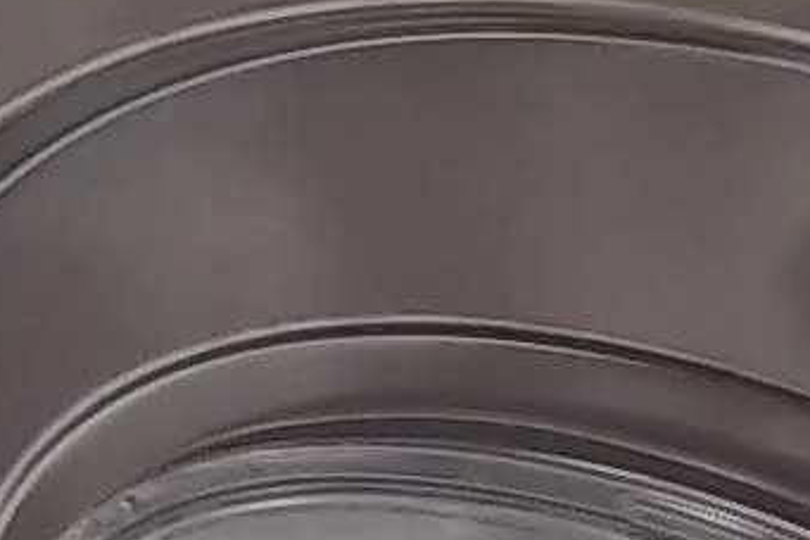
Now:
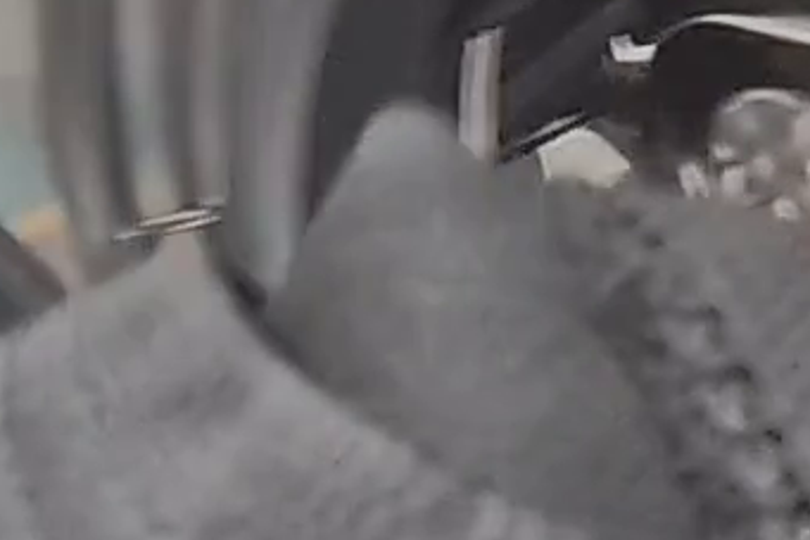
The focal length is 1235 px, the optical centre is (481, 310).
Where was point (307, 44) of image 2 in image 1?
out of view
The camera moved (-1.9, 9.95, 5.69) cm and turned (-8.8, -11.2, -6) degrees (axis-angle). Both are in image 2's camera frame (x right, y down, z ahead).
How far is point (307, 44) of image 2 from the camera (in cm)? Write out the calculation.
In image 1: out of view, so can't triangulate
Estimated depth ≈ 24.2 cm
